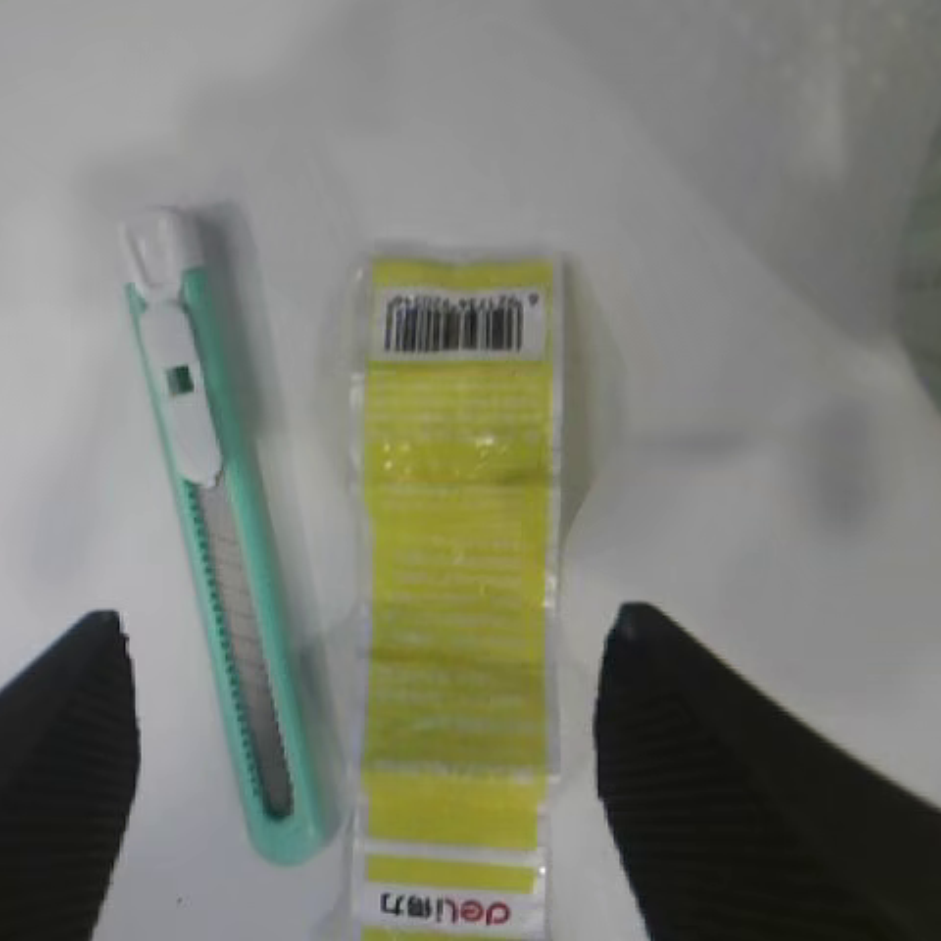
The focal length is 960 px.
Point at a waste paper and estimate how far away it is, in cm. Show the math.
Position in the image: (457, 591)
Edge pixels: (371, 596), (553, 596)
Span in pixels = 553 - 371 = 182 px
True span: about 3.5 cm
Depth = focal length * true span / span in pixels = 960 * 3.5 / 182 = 18.5 cm
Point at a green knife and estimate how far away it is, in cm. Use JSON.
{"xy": [218, 540], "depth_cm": 18.5}
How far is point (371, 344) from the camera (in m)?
0.178
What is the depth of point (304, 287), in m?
0.186
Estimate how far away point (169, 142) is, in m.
0.186
